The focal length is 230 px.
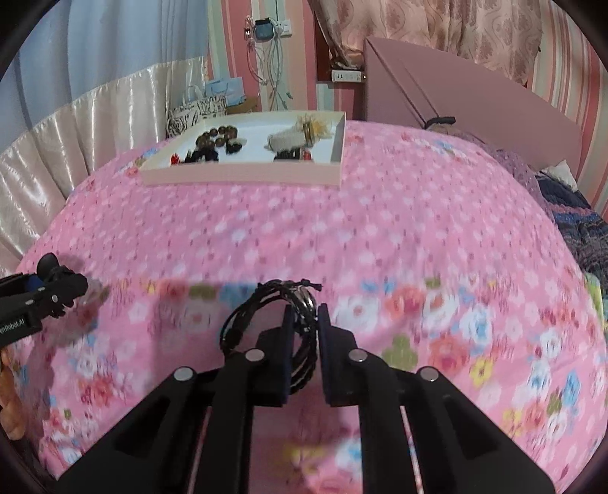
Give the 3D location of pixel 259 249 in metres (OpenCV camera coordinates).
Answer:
(-0.042, 0.000, 0.216)

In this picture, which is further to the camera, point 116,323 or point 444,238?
point 444,238

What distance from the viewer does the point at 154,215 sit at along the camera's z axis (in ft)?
0.879

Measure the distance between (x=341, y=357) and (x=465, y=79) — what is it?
1.384 m

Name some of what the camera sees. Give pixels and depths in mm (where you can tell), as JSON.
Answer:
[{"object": "clip", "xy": [53, 281]}, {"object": "pink floral bedspread", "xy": [418, 236], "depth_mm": 216}, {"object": "pink headboard", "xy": [456, 99], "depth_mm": 810}]

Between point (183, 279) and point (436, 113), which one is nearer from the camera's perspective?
point (183, 279)

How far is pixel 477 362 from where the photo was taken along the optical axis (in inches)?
4.92

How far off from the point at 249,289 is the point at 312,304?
0.080m

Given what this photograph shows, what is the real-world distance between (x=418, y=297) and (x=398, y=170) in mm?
203

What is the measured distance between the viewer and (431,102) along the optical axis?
848mm

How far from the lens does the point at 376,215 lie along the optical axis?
241 millimetres

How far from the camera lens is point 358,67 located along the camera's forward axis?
873 mm

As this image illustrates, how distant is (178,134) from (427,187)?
88.9cm

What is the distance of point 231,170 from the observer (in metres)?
0.285

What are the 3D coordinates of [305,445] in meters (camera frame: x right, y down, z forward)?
(0.001, 0.119, 0.105)

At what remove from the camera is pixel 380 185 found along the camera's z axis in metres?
0.277

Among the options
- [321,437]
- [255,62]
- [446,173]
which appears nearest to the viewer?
[321,437]

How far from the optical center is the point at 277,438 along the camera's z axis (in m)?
0.109
